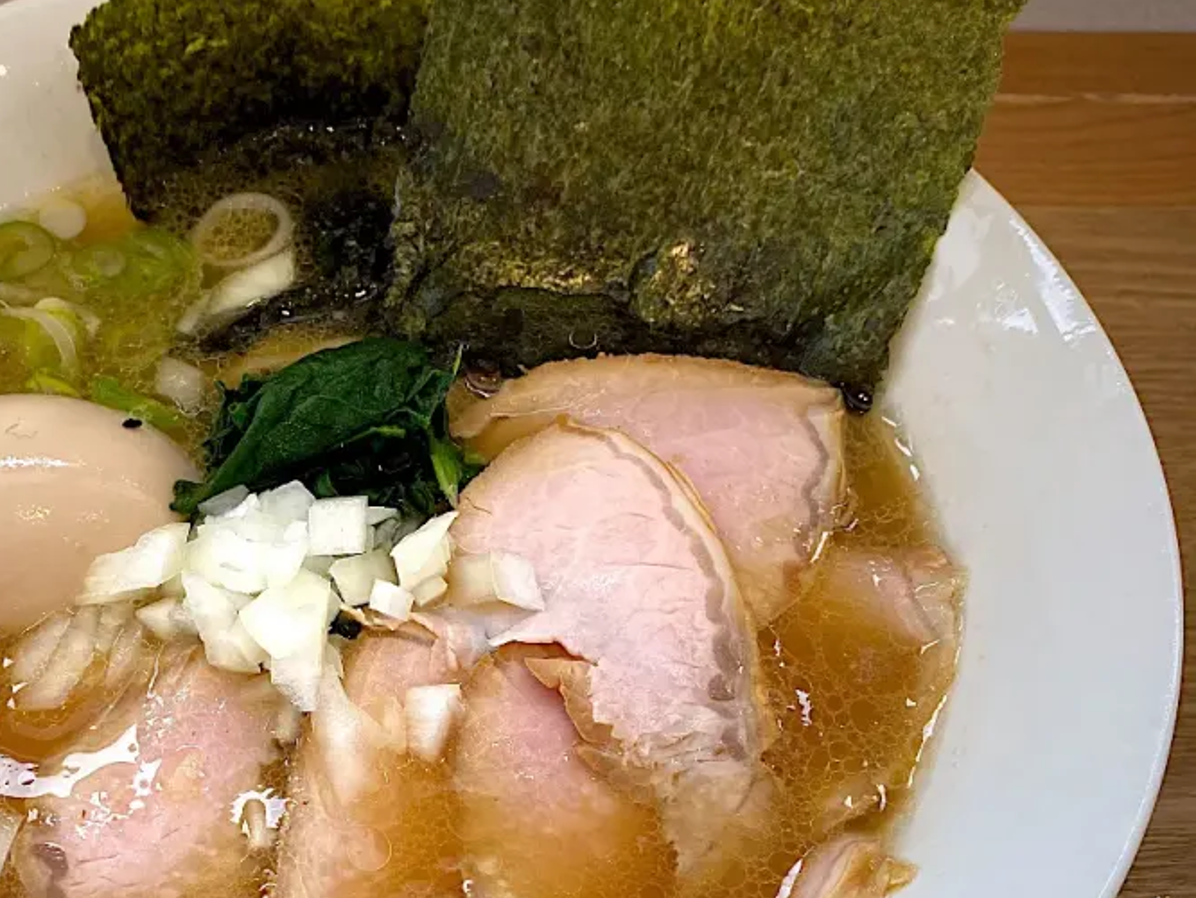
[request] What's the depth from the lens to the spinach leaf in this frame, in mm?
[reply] 273mm
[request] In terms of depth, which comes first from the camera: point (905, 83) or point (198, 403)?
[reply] point (905, 83)
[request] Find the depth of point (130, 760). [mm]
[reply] 257mm
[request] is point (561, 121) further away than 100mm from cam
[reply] yes
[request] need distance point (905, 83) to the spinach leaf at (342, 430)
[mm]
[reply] 88mm
